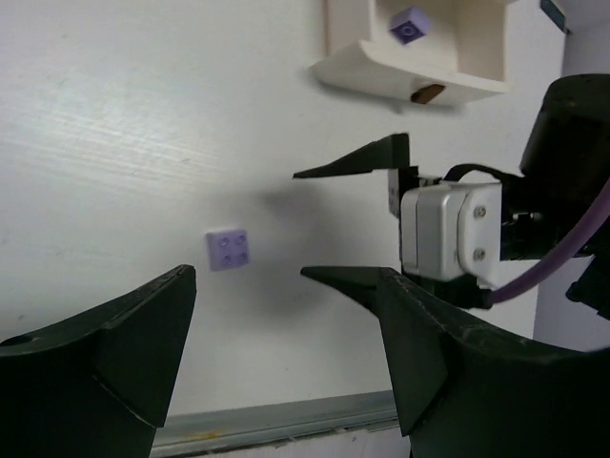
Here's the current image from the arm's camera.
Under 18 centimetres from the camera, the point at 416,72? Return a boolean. False
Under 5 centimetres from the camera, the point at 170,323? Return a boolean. False
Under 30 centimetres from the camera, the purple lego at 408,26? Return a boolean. False
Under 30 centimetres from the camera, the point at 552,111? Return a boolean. True
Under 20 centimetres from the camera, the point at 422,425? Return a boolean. True
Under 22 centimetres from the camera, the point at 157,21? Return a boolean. False
